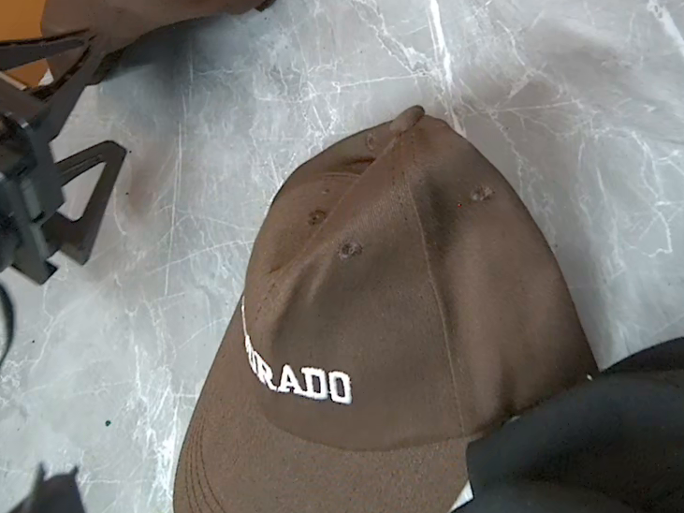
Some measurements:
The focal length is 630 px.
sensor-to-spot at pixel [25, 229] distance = 13.7 inches.
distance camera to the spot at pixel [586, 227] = 11.6 inches.
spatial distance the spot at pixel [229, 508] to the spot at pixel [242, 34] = 11.5 inches.
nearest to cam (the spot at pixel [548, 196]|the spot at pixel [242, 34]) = The spot at pixel [548, 196].
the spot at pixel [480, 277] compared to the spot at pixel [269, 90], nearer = The spot at pixel [480, 277].
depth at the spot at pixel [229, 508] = 13.0 inches.
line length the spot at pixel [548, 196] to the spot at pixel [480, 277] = 2.6 inches.
